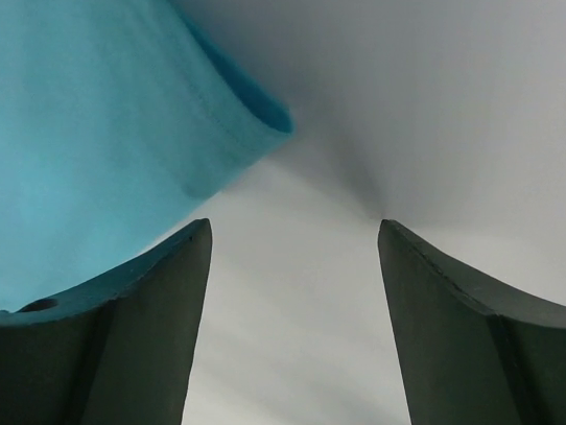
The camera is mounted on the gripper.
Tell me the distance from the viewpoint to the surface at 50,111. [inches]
The surface at 50,111 sits about 6 in away.

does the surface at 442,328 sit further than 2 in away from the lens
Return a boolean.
True

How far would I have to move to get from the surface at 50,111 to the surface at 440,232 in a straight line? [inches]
Somewhere around 6 in.

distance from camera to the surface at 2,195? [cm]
Approximately 20 cm.

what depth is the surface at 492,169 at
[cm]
I'd say 13 cm.

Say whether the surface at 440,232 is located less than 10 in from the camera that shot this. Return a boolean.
True

